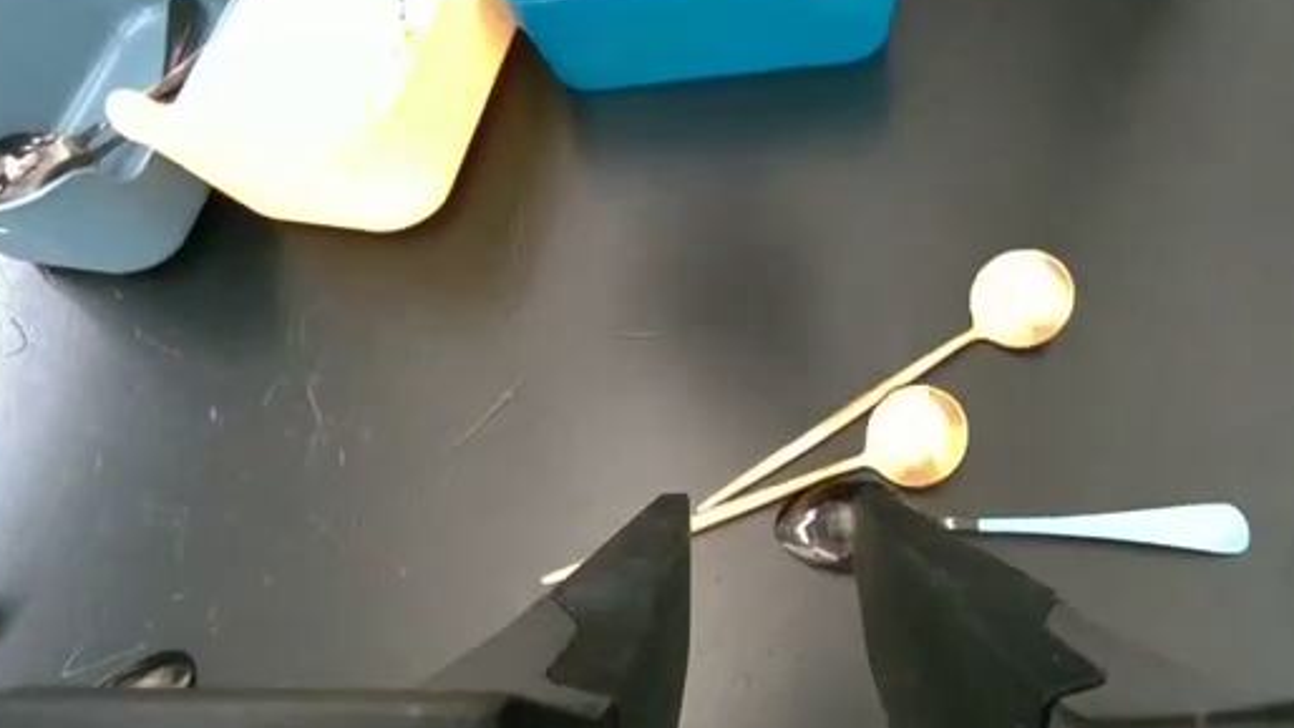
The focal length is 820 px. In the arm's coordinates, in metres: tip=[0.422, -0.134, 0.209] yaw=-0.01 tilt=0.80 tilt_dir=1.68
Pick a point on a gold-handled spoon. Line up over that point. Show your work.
Gold-handled spoon: at (915, 452)
Spot straight below the gripper: (797, 678)
Offset right in the picture ~ 0.048 m
Offset up in the picture ~ 0.077 m
Picture right, in the arm's axes = (cos(yaw), sin(yaw)) = (cos(-0.01), sin(-0.01)) = (1.000, -0.010)
Picture up, in the arm's axes = (-sin(yaw), cos(yaw)) = (0.010, 1.000)
Move = offset right * picture right + offset up * picture up = 0.048 * (1.000, -0.010) + 0.077 * (0.010, 1.000) = (0.049, 0.077) m
Target = tip + move = (0.422, -0.134) + (0.049, 0.077) = (0.471, -0.057) m
Distance to move = sqrt(0.049**2 + 0.077**2) = 0.091 m
Lined up already (within 0.02 m)? 0.091 >= 0.02, so no
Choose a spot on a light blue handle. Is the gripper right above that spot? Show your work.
Light blue handle: at (1199, 527)
Spot straight below the gripper: (797, 678)
Offset right in the picture ~ 0.147 m
Offset up in the picture ~ 0.047 m
Picture right, in the arm's axes = (cos(yaw), sin(yaw)) = (cos(-0.01), sin(-0.01)) = (1.000, -0.010)
Picture up, in the arm's axes = (-sin(yaw), cos(yaw)) = (0.010, 1.000)
Move = offset right * picture right + offset up * picture up = 0.147 * (1.000, -0.010) + 0.047 * (0.010, 1.000) = (0.147, 0.046) m
Target = tip + move = (0.422, -0.134) + (0.147, 0.046) = (0.569, -0.088) m
Distance to move = sqrt(0.147**2 + 0.046**2) = 0.154 m
Lined up (within 0.02 m)? 0.154 >= 0.02, so no
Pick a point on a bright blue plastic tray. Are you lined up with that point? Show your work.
Bright blue plastic tray: at (633, 23)
Spot straight below the gripper: (797, 678)
Offset right in the picture ~ -0.058 m
Offset up in the picture ~ 0.279 m
Picture right, in the arm's axes = (cos(yaw), sin(yaw)) = (cos(-0.01), sin(-0.01)) = (1.000, -0.010)
Picture up, in the arm's axes = (-sin(yaw), cos(yaw)) = (0.010, 1.000)
Move = offset right * picture right + offset up * picture up = -0.058 * (1.000, -0.010) + 0.279 * (0.010, 1.000) = (-0.055, 0.280) m
Target = tip + move = (0.422, -0.134) + (-0.055, 0.280) = (0.367, 0.146) m
Distance to move = sqrt((-0.055)**2 + 0.280**2) = 0.285 m
Lined up (within 0.02 m)? 0.285 >= 0.02, so no
